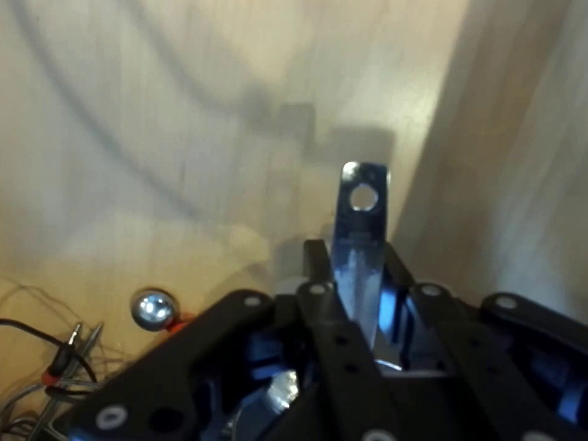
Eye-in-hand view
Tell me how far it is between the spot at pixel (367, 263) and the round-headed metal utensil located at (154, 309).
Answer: 114 mm
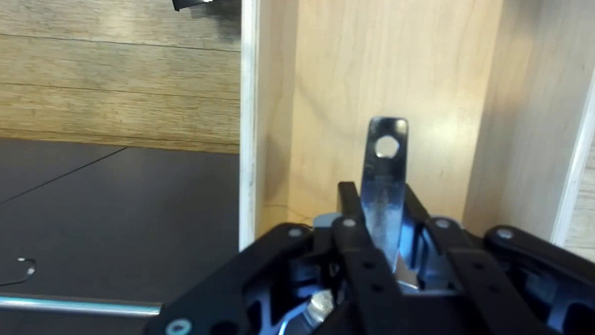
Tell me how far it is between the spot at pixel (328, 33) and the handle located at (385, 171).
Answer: 238 mm
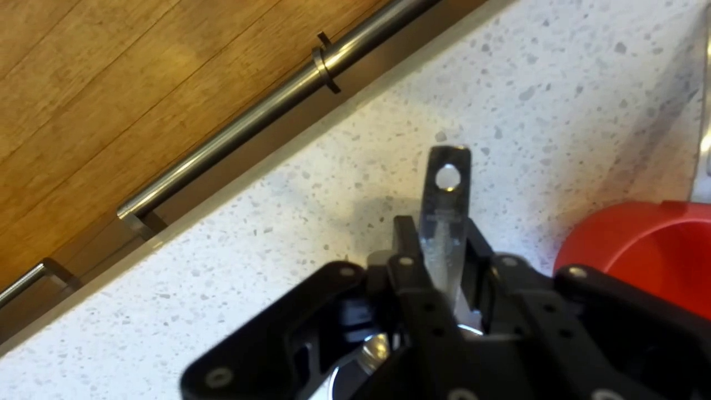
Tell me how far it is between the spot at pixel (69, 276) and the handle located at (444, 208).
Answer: 542 mm
